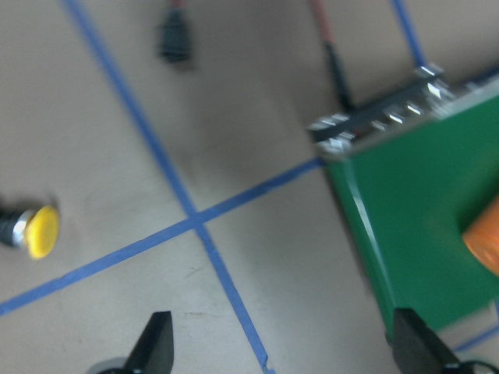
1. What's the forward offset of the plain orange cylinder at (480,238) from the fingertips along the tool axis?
That'd be 11.0 centimeters.
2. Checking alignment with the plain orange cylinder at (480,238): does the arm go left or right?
Right, no doubt.
